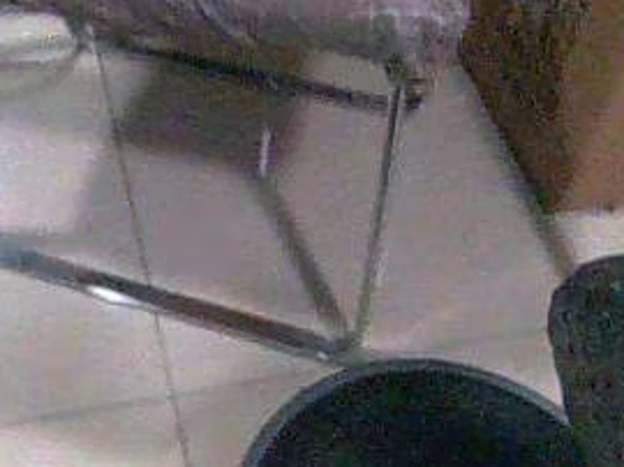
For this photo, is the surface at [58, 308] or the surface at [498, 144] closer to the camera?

The surface at [58, 308].

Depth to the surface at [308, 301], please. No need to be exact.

95 centimeters.

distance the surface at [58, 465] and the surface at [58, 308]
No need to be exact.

17 centimeters.

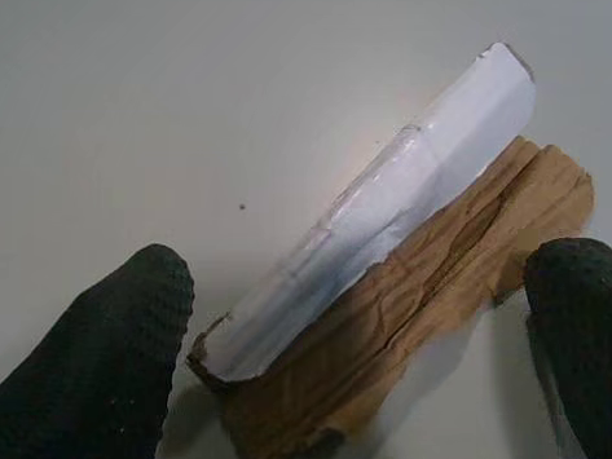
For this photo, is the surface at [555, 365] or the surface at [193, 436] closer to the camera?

The surface at [555, 365].

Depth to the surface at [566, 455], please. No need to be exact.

10 centimeters.

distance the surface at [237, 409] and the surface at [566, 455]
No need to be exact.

6 centimeters.

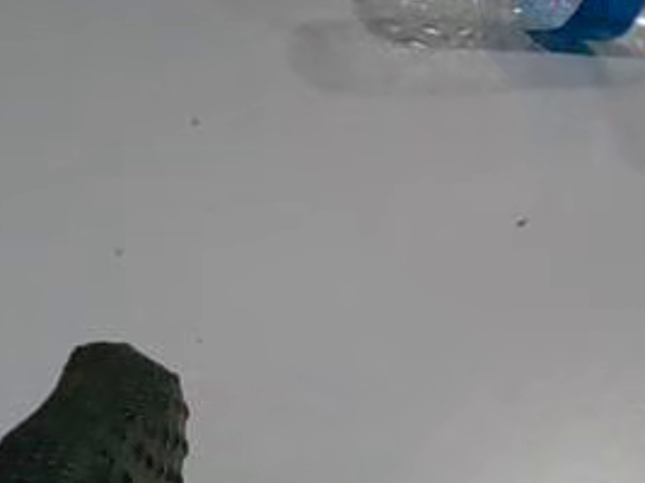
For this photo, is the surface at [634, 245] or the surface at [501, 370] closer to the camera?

The surface at [501, 370].

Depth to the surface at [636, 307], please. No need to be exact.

22 centimeters.

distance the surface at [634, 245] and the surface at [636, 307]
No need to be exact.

3 centimeters.

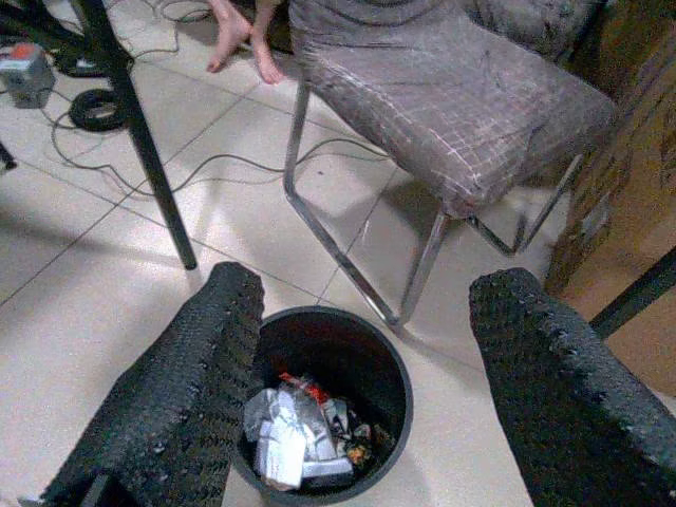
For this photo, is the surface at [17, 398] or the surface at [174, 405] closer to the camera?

The surface at [174, 405].

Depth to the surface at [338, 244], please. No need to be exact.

93 centimeters.

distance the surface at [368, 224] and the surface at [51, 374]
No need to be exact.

67 centimeters.

